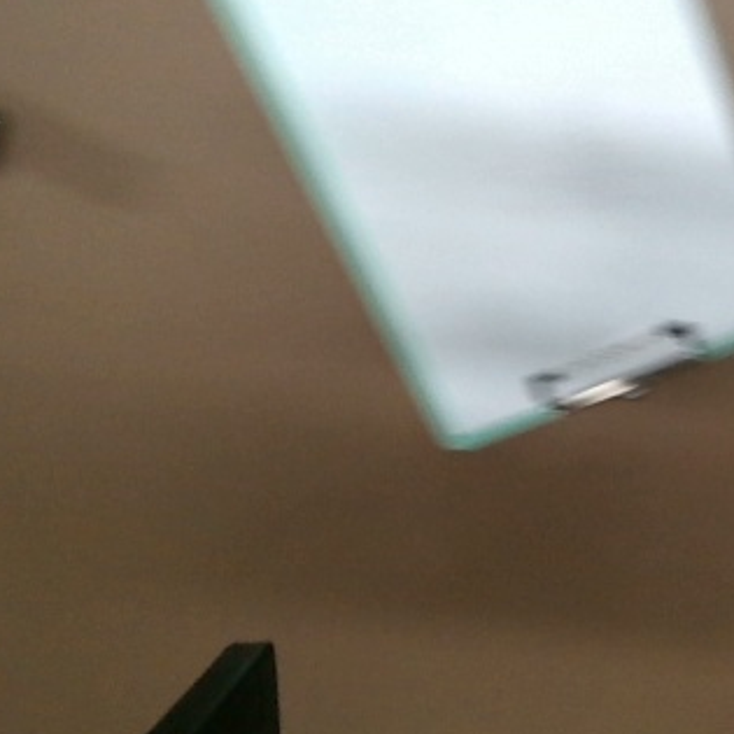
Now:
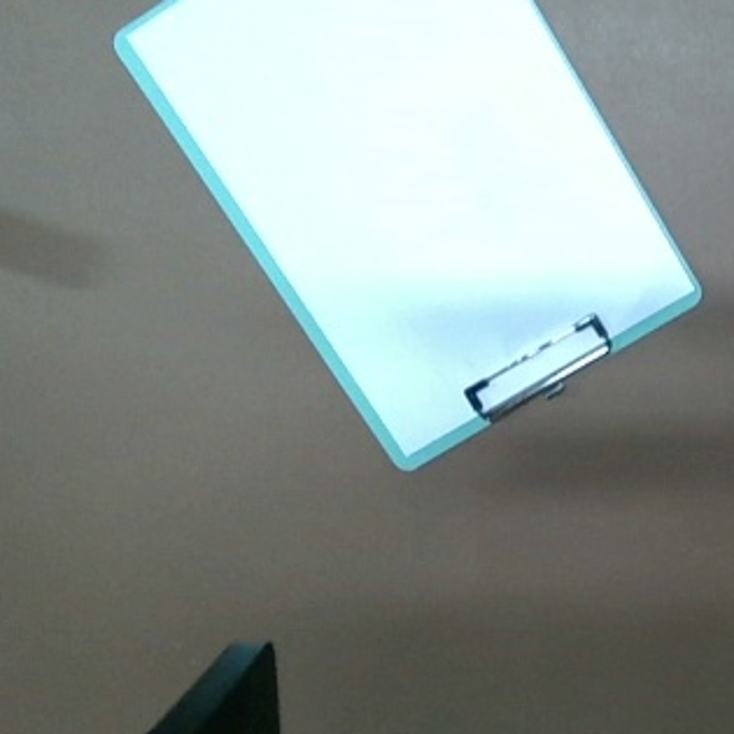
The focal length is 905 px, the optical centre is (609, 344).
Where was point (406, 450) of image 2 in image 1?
[452, 430]
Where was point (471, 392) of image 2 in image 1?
[536, 380]
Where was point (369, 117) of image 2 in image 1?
[473, 68]
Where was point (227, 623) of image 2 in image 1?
[237, 575]
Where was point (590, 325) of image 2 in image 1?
[682, 332]
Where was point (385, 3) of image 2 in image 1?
out of view
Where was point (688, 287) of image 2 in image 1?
out of view
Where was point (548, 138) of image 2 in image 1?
[670, 124]
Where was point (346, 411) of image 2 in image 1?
[397, 381]
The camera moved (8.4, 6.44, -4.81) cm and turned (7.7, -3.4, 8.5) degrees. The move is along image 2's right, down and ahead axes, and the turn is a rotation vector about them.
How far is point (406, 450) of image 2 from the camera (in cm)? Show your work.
Match in image 1: (452, 430)
Lens distortion: small
With the camera's turn undone = (452, 430) rotated by (-7.7, 3.4, -8.5) degrees = (527, 572)
Shift in y = 572 − 450 = 122 px
Pixels from centre = 572 − 344 = 228 px
Depth = (focal length × move down − pixels from centre × move ahead) ÷ shift = (905 × 6.44 − 228 × (-4.81)) ÷ 122 = (5828.2 − (-1096.68)) ÷ 122 = 6924.88 ÷ 122 = 56.8 cm
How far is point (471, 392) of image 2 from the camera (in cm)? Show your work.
Match in image 1: (536, 380)
Lens distortion: small
With the camera's turn undone = (536, 380) rotated by (-7.7, 3.4, -8.5) degrees = (604, 509)
Shift in x = 604 − 471 = 133 px
Pixels from centre = 604 − 609 = -5 px
Depth = (focal length × move right − pixels from centre × move ahead) ÷ shift = (905 × 8.4 − (-5) × (-4.81)) ÷ 133 = (7602 − 24.05) ÷ 133 = 7577.95 ÷ 133 = 57.0 cm
